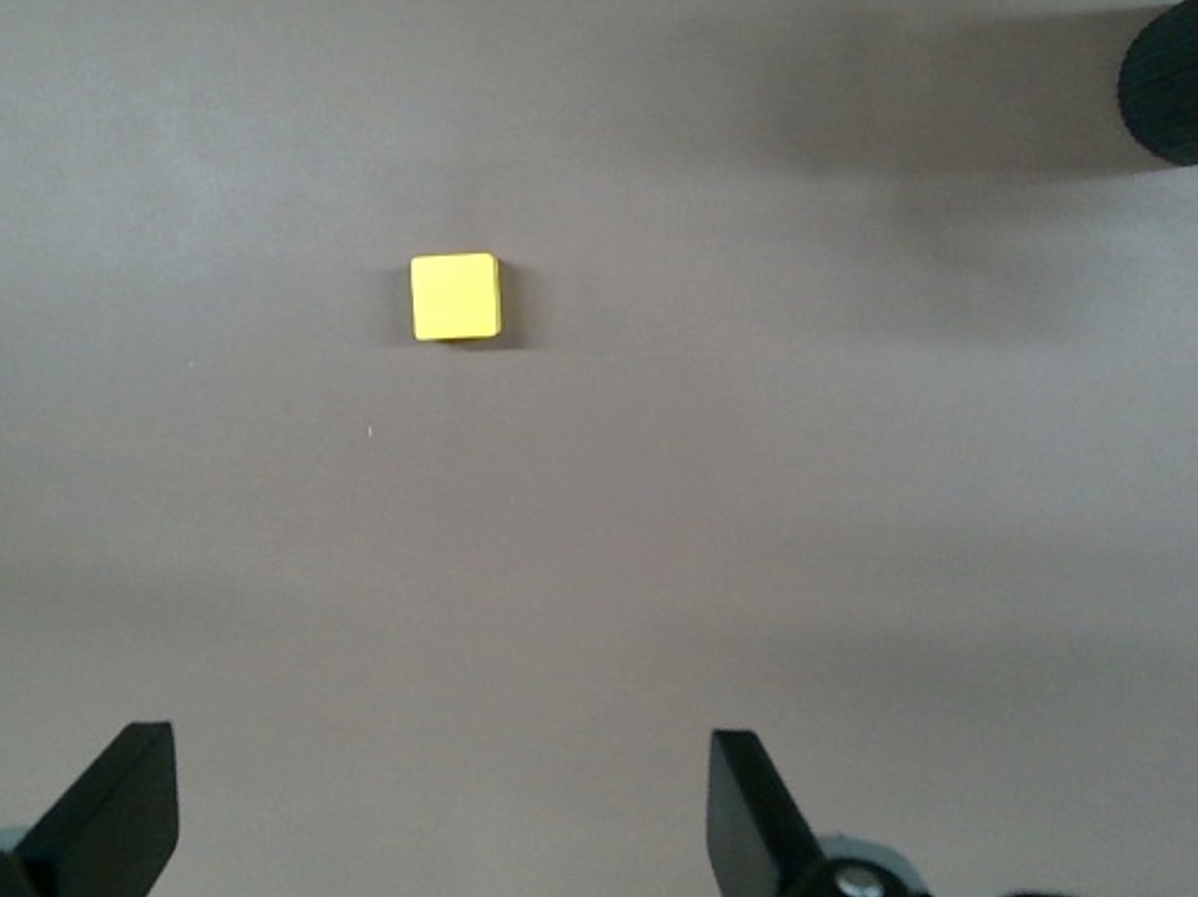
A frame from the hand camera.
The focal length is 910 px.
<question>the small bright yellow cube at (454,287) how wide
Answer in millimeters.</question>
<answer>51</answer>
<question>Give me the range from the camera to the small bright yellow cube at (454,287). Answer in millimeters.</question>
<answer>545</answer>
